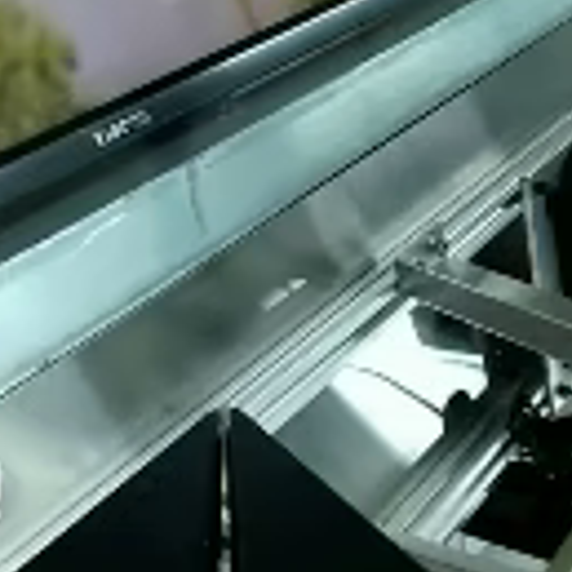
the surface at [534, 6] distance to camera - 61 centimetres
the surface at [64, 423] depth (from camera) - 37 centimetres
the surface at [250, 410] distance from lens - 42 centimetres
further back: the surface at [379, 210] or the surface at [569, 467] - the surface at [569, 467]
